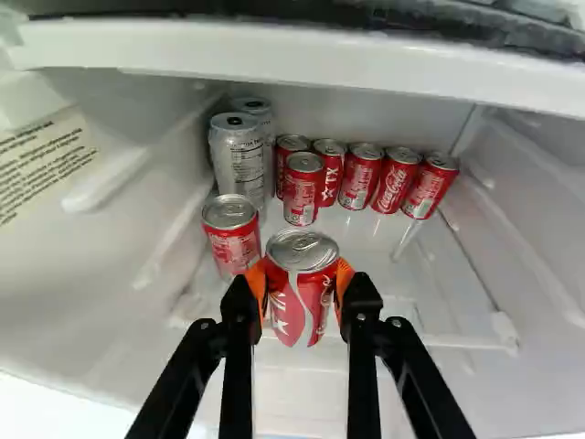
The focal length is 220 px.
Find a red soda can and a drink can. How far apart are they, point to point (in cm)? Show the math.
Red soda can: pixel (440, 168), depth ~ 32.1 cm
Drink can: pixel (362, 166), depth ~ 33.4 cm
Difference across the image ~ 11.2 cm
Depth difference = 33.4 - 32.1 = 1.3 cm
Total distance = sqrt(difference across the image**2 + depth difference**2) = sqrt(11.2**2 + 1.3**2) = 11.3 cm
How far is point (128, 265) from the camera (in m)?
0.168
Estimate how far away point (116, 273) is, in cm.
15.8
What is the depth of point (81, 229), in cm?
12.9
